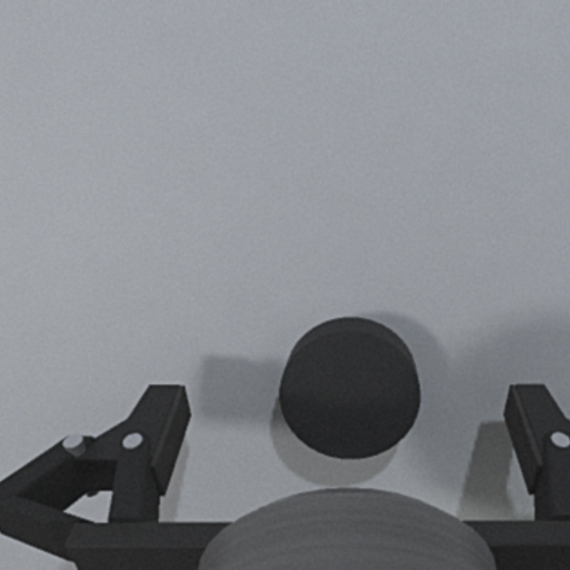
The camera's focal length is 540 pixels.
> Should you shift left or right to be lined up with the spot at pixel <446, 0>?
Right.
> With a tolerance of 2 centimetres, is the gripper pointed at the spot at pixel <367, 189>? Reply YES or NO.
NO.
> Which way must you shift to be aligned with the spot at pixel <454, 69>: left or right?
Right.
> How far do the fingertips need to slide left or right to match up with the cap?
0.1 centimetres to the right.
